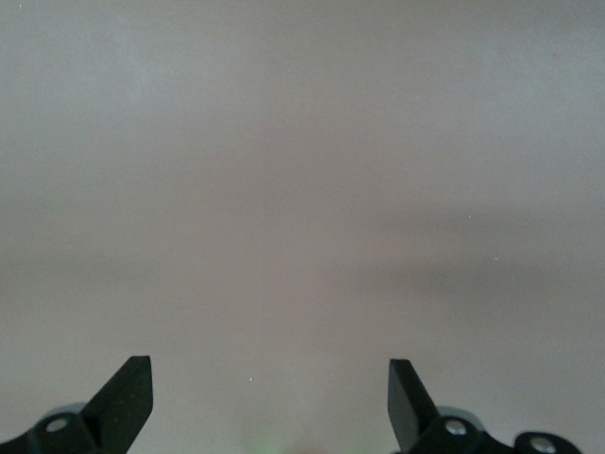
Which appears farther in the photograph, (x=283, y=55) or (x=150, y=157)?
(x=150, y=157)

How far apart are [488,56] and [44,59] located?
0.599 meters

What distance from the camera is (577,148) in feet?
1.843

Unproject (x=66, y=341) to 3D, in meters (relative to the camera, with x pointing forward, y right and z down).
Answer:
(0.639, -0.377, 0.182)

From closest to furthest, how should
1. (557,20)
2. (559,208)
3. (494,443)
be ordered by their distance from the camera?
1. (494,443)
2. (557,20)
3. (559,208)

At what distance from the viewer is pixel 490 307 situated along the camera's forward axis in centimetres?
62.2

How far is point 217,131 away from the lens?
0.558 meters

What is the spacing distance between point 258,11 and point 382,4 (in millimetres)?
162

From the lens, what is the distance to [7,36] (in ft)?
1.732

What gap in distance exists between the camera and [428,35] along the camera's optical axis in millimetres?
527

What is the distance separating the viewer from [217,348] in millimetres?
642

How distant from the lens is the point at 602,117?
551 mm

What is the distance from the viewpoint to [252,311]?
0.625 metres

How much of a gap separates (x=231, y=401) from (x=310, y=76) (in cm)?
52.3

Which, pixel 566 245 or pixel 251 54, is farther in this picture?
pixel 566 245

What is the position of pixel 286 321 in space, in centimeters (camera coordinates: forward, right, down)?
(62.9, -2.4, 14.6)

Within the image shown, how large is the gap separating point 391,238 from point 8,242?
572mm

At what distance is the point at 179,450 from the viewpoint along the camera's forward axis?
691 mm

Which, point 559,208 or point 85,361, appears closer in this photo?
point 559,208

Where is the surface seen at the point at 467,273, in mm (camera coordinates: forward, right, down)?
(608, 248, 70)

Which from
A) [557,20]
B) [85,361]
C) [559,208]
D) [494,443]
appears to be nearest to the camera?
[494,443]

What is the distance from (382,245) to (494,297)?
194 millimetres

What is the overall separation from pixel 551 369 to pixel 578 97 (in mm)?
419
